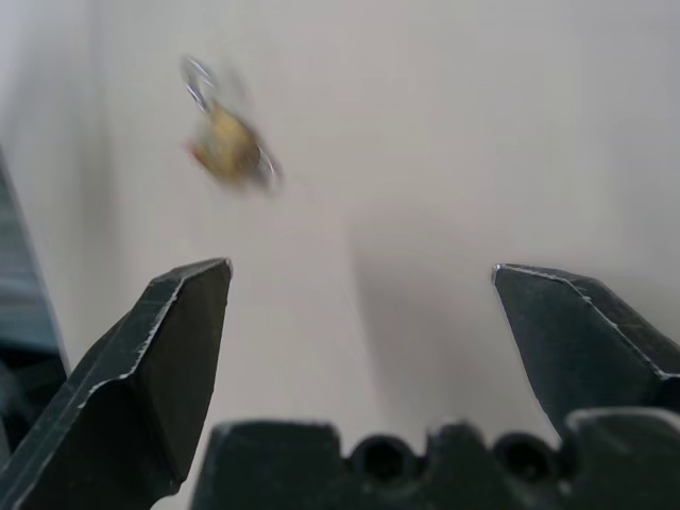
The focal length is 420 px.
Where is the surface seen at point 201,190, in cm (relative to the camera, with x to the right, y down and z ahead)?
(-5.7, -2.7, 18.1)

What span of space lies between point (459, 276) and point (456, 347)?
0.018 metres

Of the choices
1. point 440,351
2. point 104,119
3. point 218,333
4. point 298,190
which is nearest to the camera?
point 218,333

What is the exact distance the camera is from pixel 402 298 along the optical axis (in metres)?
0.120

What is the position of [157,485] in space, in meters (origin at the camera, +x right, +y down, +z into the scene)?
(-0.028, 0.036, 0.066)

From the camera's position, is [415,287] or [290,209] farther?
[290,209]

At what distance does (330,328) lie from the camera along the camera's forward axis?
0.136 m

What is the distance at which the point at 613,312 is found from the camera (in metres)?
0.068

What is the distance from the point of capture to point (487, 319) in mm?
103

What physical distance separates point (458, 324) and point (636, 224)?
45 mm

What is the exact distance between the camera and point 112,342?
0.062m

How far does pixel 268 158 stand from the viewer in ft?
0.520

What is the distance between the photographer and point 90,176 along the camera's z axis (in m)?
0.256

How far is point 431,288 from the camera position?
0.114 m

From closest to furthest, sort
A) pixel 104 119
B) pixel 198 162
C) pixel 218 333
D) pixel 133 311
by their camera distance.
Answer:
pixel 133 311, pixel 218 333, pixel 198 162, pixel 104 119

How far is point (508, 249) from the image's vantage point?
0.103 m

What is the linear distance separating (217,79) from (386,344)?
0.132 meters

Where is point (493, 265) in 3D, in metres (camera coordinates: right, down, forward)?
(0.040, 0.003, 0.104)

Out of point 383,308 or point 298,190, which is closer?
point 383,308

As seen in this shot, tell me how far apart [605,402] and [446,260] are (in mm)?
52

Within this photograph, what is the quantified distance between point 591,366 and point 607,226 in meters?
0.037

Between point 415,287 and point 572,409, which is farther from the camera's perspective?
point 415,287
